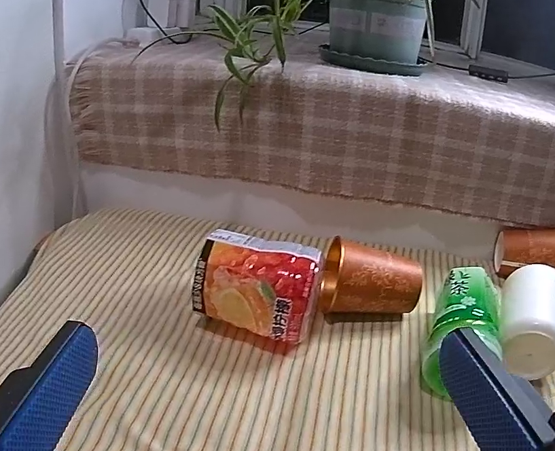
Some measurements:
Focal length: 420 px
i need the depth for point [531, 423]
I need it in cm. Use a full sentence. Answer: Judging by eye, point [531, 423] is 7 centimetres from the camera.
The copper cup seen at [369, 284] — depth, in cm? Use a full sentence. Answer: In camera coordinates, the copper cup seen at [369, 284] has a depth of 36 centimetres.
Please report the distance between the lens and the red-orange printed cup seen at [257, 291]. I need it in cm. Use a full sentence. Answer: Looking through the camera, the red-orange printed cup seen at [257, 291] is about 32 centimetres away.
What depth does the camera see the white cup at, in cm? Use a full sentence. Answer: The camera sees the white cup at a depth of 30 centimetres.
Q: distance between point [530, 74] and point [530, 402], in cm? Use a full sentence. Answer: The real-world distance between point [530, 74] and point [530, 402] is approximately 128 centimetres.
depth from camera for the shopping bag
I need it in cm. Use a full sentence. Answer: This photo doesn't show any shopping bag.
